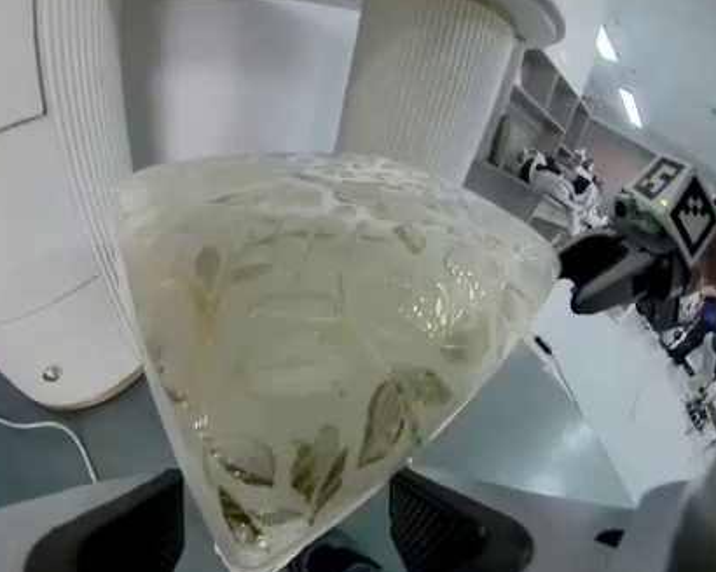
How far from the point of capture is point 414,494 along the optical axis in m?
0.06

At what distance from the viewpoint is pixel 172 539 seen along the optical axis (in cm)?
3.8

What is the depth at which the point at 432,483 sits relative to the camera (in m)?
0.06

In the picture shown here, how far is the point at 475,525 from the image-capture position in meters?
0.04
